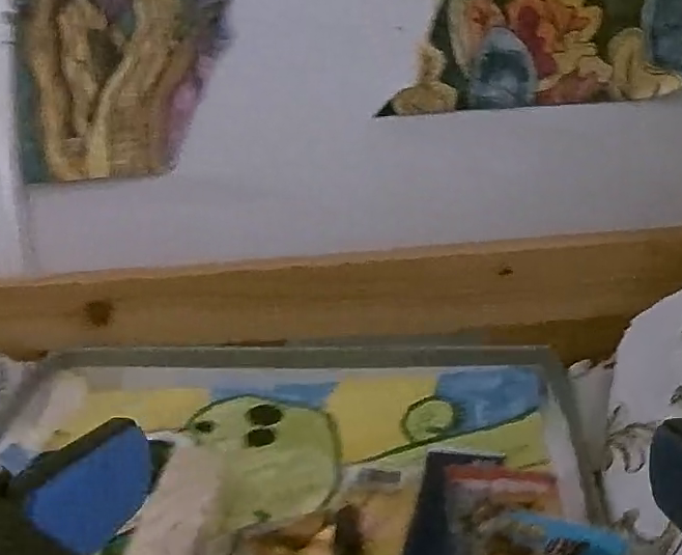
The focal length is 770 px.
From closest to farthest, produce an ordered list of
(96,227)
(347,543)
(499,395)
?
(347,543), (499,395), (96,227)

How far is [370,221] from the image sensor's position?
1.884ft

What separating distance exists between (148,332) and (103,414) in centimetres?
6.7

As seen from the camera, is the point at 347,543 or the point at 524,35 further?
the point at 524,35

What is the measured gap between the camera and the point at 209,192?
583 mm

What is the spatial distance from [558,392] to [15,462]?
343 mm

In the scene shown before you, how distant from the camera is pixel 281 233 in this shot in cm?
58.3

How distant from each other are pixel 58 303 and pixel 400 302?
0.25m

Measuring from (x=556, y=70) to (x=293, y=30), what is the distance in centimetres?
19.5

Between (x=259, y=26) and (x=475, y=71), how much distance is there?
6.42 inches

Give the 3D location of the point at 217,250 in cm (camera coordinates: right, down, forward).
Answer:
(-9.5, -2.0, 59.1)

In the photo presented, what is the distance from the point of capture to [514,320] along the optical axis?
1.660 feet

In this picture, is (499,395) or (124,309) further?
(124,309)

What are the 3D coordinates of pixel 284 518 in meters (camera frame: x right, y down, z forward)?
(-0.032, 0.133, 0.417)

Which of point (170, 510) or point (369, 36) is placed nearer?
point (170, 510)

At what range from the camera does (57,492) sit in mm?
99

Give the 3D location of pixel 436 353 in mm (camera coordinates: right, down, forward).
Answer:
(64, 51, 514)

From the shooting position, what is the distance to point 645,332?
1.387ft

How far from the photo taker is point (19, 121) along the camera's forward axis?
58.5cm

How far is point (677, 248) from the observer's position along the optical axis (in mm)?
482

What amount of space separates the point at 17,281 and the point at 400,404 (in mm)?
296

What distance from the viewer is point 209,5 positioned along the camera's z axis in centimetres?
55.4

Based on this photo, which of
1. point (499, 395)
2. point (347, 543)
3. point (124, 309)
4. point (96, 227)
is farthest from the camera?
point (96, 227)
